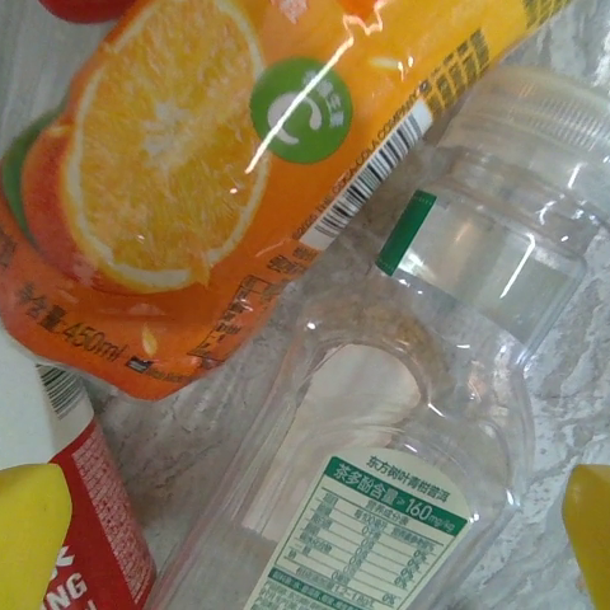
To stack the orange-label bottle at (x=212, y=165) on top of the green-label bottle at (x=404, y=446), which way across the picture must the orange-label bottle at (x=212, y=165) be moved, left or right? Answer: right
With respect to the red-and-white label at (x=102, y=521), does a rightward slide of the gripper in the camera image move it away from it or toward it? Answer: away from it
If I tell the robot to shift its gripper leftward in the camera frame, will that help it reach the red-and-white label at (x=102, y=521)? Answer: yes
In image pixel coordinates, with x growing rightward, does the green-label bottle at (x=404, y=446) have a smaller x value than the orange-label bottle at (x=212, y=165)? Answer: no
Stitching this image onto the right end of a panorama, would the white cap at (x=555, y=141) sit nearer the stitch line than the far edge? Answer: no
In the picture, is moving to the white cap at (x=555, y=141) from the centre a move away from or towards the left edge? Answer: away from
